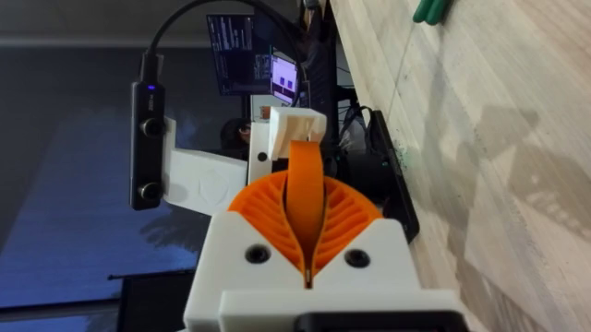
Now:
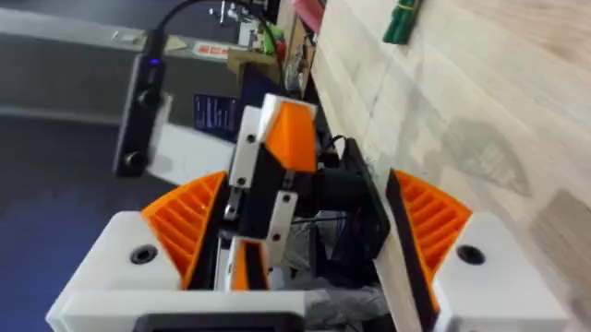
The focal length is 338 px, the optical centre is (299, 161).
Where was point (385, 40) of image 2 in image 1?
[418, 19]
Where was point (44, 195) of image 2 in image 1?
[81, 127]
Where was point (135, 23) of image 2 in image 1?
out of view
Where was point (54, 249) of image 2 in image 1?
[103, 177]
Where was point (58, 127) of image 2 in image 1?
[77, 55]
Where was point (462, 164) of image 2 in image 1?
[499, 207]
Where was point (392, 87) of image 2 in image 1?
[425, 72]
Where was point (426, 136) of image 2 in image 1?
[461, 152]
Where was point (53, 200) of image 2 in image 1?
[90, 131]
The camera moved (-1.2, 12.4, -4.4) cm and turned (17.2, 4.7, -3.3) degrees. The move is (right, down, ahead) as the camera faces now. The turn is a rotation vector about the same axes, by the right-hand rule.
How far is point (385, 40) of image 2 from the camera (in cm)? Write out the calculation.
In image 1: (418, 19)
Lens distortion: small
Without the rotation = (418, 19) rotated by (-17.2, -4.7, 3.3) degrees = (385, 135)
Disparity in y = 135 − 40 = 95 px
Pixels from centre = 135 − 161 = -26 px
Depth = (focal length × move down − pixels from centre × move ahead) / disparity = (338 × 12.4 − (-26) × (-4.4)) / 95 = (4191.2 − 114.4) / 95 = 4076.8 / 95 = 42.9 cm
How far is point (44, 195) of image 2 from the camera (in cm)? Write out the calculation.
In image 1: (81, 127)
Lens distortion: small
Without the rotation = (81, 127) rotated by (-17.2, -4.7, 3.3) degrees = (36, 216)
Disparity in y = 216 − 195 = 21 px
Pixels from centre = 216 − 161 = 55 px
Depth = (focal length × move down − pixels from centre × move ahead) / disparity = (338 × 12.4 − 55 × (-4.4)) / 21 = (4191.2 − (-242)) / 21 = 4433.2 / 21 = 211.1 cm
